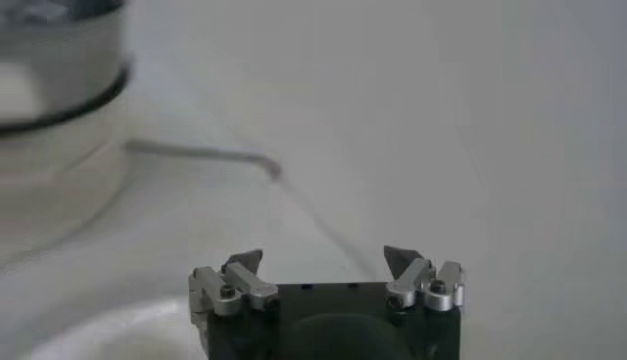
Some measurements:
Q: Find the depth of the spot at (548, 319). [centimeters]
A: 32.8
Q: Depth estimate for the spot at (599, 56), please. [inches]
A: 9.9
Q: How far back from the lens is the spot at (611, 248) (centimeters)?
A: 28.0
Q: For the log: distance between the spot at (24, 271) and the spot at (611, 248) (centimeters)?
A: 53.9
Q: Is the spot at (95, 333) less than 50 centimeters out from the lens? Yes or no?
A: yes
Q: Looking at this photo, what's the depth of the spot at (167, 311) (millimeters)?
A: 310
